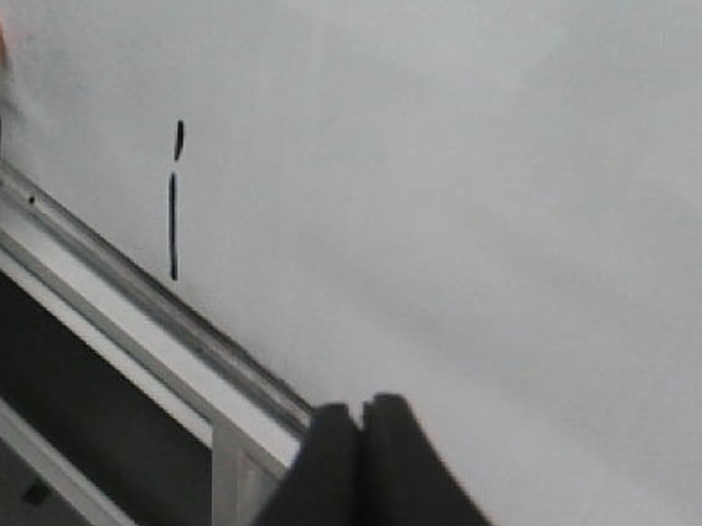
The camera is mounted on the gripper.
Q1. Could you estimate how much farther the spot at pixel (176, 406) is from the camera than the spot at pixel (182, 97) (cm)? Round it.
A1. 17

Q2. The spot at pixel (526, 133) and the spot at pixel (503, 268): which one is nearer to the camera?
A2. spot at pixel (526, 133)

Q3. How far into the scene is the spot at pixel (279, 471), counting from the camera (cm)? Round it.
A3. 40

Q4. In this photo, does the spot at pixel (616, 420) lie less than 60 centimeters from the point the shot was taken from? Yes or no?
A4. yes

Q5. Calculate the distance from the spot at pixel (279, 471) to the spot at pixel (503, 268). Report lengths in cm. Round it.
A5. 20

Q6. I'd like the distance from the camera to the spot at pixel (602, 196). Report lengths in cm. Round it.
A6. 20

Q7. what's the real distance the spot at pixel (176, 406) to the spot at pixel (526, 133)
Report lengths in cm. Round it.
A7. 30

